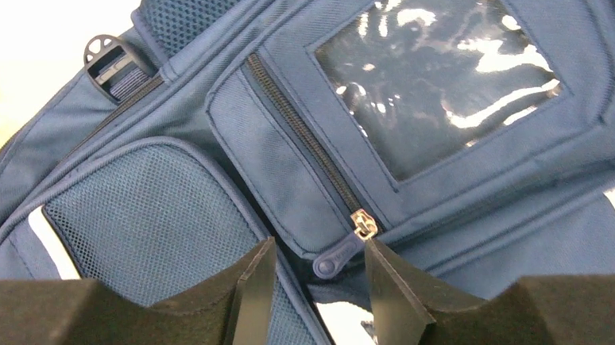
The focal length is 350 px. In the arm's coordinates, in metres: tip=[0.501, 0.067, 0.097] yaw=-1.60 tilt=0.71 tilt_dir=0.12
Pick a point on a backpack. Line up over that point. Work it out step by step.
Backpack: pixel (330, 106)
Where the gripper would land: (327, 229)
Offset right in the picture ≈ 0.002 m
Offset up in the picture ≈ 0.060 m
Picture right, in the arm's axes = (cos(yaw), sin(yaw)) = (cos(-1.60), sin(-1.60)) = (-0.029, -1.000)
Picture up, in the arm's axes = (-sin(yaw), cos(yaw)) = (1.000, -0.029)
Move = offset right × picture right + offset up × picture up = 0.002 × (-0.029, -1.000) + 0.060 × (1.000, -0.029) = (0.060, -0.004) m
Target = tip + move = (0.501, 0.067) + (0.060, -0.004) = (0.561, 0.063) m
Distance to move = √(0.060² + (-0.004)²) = 0.060 m
Lined up to begin with (within 0.02 m)? 0.060 ≥ 0.02, so no
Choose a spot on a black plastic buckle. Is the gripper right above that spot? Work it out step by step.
Black plastic buckle: pixel (113, 59)
Where the gripper would land: (327, 229)
Offset right in the picture ≈ -0.110 m
Offset up in the picture ≈ 0.087 m
Picture right, in the arm's axes = (cos(yaw), sin(yaw)) = (cos(-1.60), sin(-1.60)) = (-0.029, -1.000)
Picture up, in the arm's axes = (-sin(yaw), cos(yaw)) = (1.000, -0.029)
Move = offset right × picture right + offset up × picture up = -0.110 × (-0.029, -1.000) + 0.087 × (1.000, -0.029) = (0.090, 0.107) m
Target = tip + move = (0.501, 0.067) + (0.090, 0.107) = (0.591, 0.174) m
Distance to move = √(0.090² + 0.107²) = 0.140 m
Lined up (within 0.02 m)? 0.140 ≥ 0.02, so no
